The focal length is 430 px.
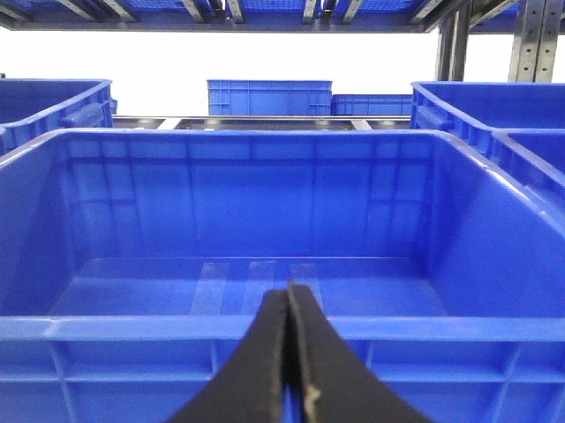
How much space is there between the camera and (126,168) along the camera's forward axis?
48.3 cm

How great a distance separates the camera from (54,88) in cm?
77.3

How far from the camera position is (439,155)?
18.37 inches

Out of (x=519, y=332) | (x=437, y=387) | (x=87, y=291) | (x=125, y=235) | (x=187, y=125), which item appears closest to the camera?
(x=519, y=332)

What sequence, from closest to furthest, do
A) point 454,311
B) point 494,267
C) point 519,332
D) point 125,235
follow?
1. point 519,332
2. point 494,267
3. point 454,311
4. point 125,235

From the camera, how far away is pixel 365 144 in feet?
1.56

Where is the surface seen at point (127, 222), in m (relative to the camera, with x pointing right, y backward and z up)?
(-0.178, -0.510, -0.025)

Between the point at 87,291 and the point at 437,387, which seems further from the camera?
the point at 87,291

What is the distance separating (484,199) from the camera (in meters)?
0.37

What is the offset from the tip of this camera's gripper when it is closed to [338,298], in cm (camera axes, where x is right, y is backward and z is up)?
(6.0, -35.3, -7.3)

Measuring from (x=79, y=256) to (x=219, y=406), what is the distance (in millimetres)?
493

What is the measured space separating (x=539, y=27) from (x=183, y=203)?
57.81 inches

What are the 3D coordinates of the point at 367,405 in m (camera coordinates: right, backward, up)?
(0.013, -0.064, -0.030)

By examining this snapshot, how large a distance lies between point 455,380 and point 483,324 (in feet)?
0.10

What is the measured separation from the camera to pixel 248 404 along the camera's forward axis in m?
0.07

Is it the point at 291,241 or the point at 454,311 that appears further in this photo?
the point at 291,241

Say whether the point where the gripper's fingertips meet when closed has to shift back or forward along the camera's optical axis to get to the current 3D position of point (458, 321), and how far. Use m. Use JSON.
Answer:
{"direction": "forward", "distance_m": 0.076}

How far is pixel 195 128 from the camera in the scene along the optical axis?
115.1 cm

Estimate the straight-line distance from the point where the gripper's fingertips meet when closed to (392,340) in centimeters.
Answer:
9.3

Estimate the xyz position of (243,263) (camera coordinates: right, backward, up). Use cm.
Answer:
(-4.4, -52.0, -7.5)

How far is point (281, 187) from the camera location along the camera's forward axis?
494 millimetres

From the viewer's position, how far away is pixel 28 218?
0.41 m

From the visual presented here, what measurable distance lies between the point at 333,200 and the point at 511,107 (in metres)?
0.50

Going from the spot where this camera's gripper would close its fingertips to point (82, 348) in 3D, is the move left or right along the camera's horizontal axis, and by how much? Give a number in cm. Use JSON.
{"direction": "left", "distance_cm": 9.1}

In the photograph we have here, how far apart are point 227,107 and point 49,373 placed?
1.39 metres

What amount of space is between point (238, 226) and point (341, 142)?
0.15 metres

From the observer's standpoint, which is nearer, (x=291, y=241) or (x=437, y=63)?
(x=291, y=241)
